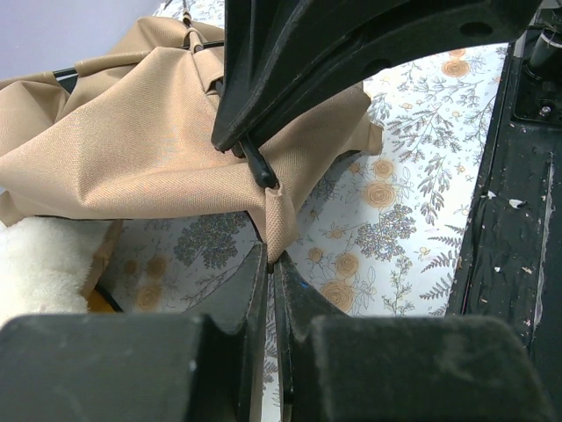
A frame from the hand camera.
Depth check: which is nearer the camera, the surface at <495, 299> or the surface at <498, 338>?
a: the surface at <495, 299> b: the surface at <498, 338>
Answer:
b
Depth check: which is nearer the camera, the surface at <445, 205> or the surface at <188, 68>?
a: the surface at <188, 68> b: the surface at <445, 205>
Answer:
a
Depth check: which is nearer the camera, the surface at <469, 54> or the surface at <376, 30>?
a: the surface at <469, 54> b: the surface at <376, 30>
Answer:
b
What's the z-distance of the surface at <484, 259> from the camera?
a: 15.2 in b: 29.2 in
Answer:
a
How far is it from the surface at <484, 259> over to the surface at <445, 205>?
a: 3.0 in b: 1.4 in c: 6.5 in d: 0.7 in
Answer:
a
